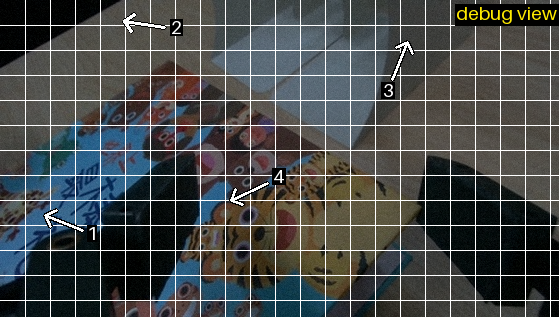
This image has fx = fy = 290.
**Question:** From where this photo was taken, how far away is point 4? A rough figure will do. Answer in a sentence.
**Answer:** I'd say 161 mm.

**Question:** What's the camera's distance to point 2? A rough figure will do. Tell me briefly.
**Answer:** About 397 mm from the camera.

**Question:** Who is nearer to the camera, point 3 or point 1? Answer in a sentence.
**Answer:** Point 3 is closest.

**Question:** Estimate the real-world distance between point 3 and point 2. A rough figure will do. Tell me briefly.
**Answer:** approx 397 mm

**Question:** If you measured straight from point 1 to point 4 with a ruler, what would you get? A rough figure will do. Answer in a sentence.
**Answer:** It comes to 135 mm.

